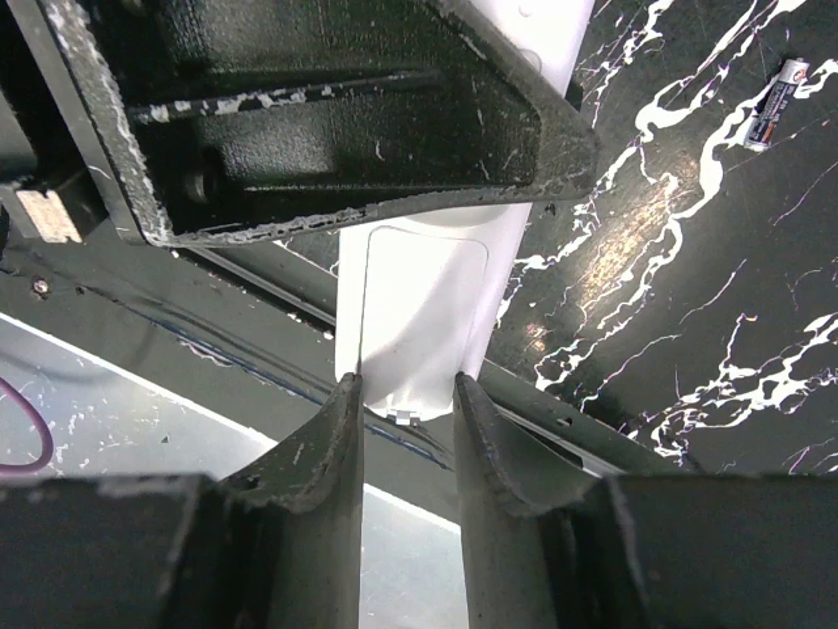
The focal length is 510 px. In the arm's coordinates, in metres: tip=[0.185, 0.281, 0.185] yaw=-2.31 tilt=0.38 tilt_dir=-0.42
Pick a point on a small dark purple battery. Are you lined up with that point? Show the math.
Small dark purple battery: at (792, 75)
Where the gripper would land: (418, 386)
Gap right in the picture ≈ 0.159 m
Gap up in the picture ≈ 0.072 m
Picture right, in the arm's axes = (cos(yaw), sin(yaw)) = (cos(-2.31), sin(-2.31)) = (-0.674, -0.739)
Picture up, in the arm's axes = (-sin(yaw), cos(yaw)) = (0.739, -0.674)
Move = gap right × picture right + gap up × picture up = 0.159 × (-0.674, -0.739) + 0.072 × (0.739, -0.674) = (-0.054, -0.166) m
Target = tip + move = (0.185, 0.281) + (-0.054, -0.166) = (0.131, 0.115) m
Distance to move = √((-0.054)² + (-0.166)²) = 0.175 m
Lined up (within 0.02 m)? 0.175 ≥ 0.02, so no
